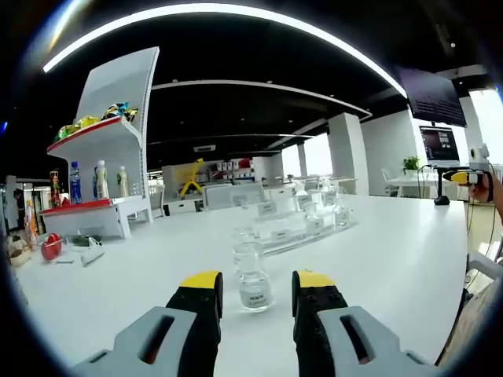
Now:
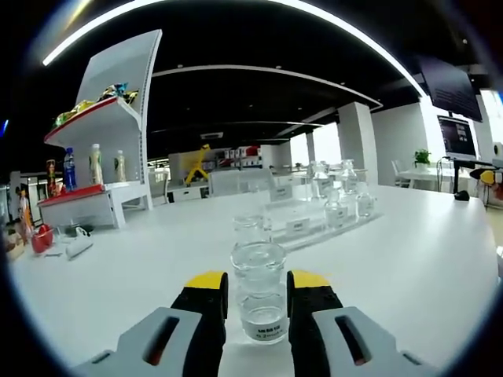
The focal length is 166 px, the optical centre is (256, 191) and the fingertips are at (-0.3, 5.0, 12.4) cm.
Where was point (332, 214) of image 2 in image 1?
[309, 225]
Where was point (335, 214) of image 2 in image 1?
[312, 225]
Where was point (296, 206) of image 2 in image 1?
[280, 219]
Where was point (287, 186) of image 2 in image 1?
[273, 202]
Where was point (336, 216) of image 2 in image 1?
[313, 226]
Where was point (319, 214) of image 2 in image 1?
[299, 225]
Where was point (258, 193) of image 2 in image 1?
[248, 208]
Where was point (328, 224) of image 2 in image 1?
[307, 233]
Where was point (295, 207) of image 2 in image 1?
[278, 220]
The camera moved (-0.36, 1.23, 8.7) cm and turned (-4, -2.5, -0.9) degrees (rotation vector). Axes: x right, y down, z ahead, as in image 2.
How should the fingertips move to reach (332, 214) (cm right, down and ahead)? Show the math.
Same point in image 1: (309, 225)
Lens distortion: too large to triangulate
Estimated depth ≈ 31.9 cm
Right of the camera ≈ 15.7 cm
Down from the camera ≈ 4.9 cm
Offset = (right, down, depth) − fingertips = (15.7, 4.9, 31.9) − (-0.3, 5.0, 12.4) = (16.0, -0.1, 19.5) cm
Would the fingertips close on that exact spot? no
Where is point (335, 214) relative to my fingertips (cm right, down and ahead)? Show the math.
Same point in image 1: (312, 225)
Lens distortion: too large to triangulate
Estimated depth ≈ 32.0 cm
Right of the camera ≈ 16.6 cm
Down from the camera ≈ 4.9 cm
Offset = (right, down, depth) − fingertips = (16.6, 4.9, 32.0) − (-0.3, 5.0, 12.4) = (16.9, -0.1, 19.6) cm
Would the fingertips close on that exact spot? no
